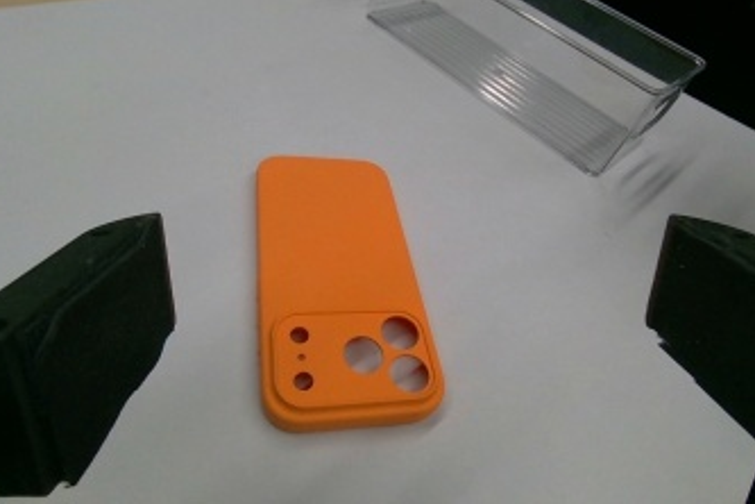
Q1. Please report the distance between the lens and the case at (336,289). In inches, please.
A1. 8.9 inches

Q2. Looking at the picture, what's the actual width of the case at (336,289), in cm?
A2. 7.5 centimetres

